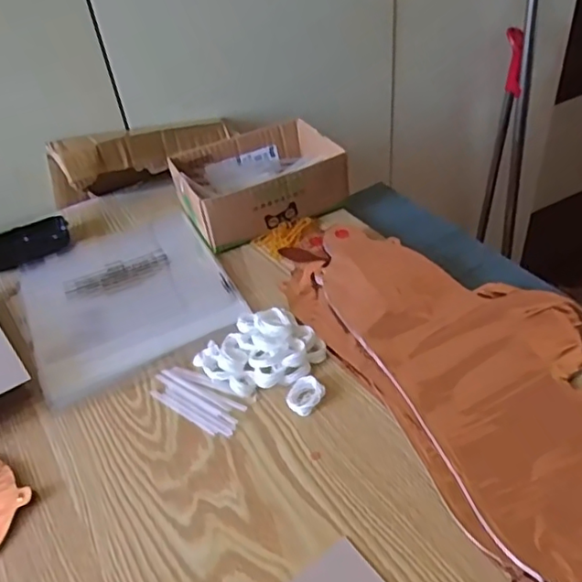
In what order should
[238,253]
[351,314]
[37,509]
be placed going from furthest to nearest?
1. [238,253]
2. [351,314]
3. [37,509]

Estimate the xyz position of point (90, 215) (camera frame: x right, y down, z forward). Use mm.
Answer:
(-264, -99, 759)

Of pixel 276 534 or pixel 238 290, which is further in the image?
pixel 238 290

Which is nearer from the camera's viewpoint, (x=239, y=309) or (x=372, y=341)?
(x=372, y=341)

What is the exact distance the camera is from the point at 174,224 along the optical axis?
0.72m

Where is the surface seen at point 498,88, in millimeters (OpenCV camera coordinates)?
(390, -382, 1088)

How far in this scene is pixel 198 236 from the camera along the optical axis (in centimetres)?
68.5

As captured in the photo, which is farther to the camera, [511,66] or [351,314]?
[511,66]

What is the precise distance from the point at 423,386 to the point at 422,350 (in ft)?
0.12

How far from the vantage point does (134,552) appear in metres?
0.41

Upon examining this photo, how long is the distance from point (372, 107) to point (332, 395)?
2.168 feet

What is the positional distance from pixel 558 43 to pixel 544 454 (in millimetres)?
1109

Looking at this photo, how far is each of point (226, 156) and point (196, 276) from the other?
18.6 cm

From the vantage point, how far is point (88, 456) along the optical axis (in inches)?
18.70

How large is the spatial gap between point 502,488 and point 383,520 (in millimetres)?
88

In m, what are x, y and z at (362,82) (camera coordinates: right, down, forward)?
(0.120, -0.349, 0.969)

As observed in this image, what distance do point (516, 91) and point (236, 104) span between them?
0.54 metres

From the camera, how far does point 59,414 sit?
51.1cm

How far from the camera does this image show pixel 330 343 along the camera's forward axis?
21.20 inches

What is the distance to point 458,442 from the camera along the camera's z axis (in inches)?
17.47

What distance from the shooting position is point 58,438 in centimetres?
49.1

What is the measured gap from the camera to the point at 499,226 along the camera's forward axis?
49.55 inches

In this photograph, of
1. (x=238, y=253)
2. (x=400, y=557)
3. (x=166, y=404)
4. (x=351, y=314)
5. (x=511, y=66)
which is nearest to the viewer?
(x=400, y=557)
